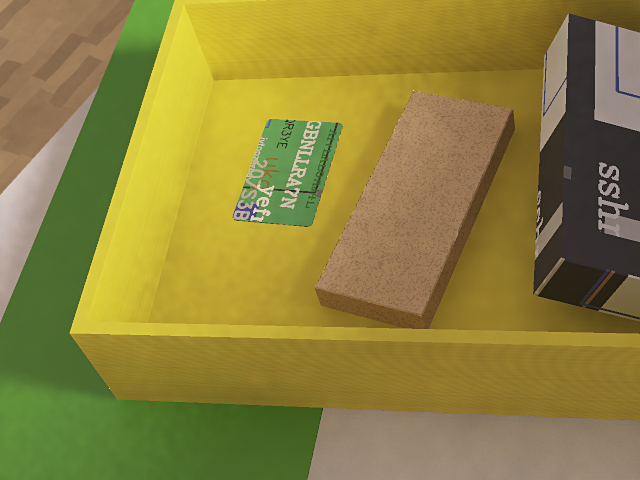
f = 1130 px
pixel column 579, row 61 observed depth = 648mm.
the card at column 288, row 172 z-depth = 734mm.
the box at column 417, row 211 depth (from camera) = 669mm.
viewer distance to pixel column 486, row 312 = 643mm.
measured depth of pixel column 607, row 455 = 583mm.
